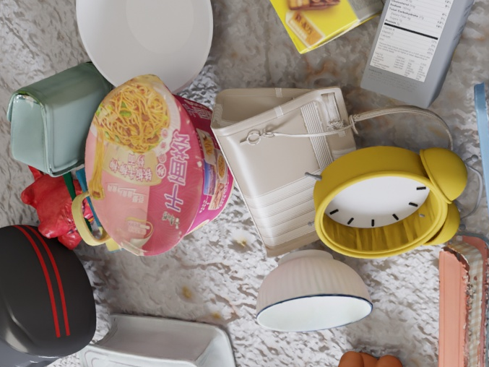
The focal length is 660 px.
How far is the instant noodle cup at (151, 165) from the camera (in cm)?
69.6
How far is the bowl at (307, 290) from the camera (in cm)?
69.3
